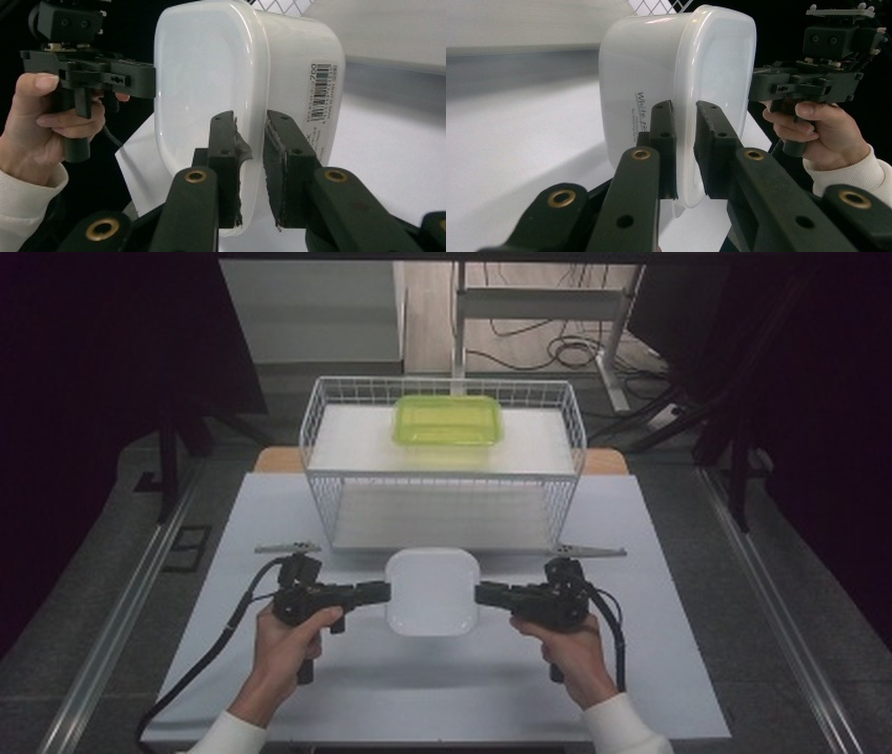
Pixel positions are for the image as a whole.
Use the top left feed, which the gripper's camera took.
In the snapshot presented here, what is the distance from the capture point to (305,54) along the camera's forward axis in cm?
13.5

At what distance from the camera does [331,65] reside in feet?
0.492

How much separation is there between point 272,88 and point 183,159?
94mm

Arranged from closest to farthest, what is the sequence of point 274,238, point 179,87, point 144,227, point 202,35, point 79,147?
point 144,227 → point 202,35 → point 179,87 → point 274,238 → point 79,147

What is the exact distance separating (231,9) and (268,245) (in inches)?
7.82

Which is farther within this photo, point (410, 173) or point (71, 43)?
point (71, 43)

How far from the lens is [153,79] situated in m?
0.210

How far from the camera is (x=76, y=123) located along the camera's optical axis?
26.3 centimetres

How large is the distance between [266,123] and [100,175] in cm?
135.1

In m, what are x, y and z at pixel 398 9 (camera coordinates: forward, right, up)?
(0.283, 0.191, 0.127)

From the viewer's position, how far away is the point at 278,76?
4.88 inches

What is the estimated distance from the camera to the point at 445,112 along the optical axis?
0.680ft

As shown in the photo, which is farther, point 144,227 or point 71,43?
point 71,43

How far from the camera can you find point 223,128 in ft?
0.305

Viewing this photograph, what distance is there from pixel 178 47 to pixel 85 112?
0.118m

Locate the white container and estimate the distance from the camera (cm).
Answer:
(224, 76), 13.0 cm

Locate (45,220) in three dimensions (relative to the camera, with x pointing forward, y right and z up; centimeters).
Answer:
(41.7, -27.3, -14.5)

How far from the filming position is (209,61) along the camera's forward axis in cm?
14.6
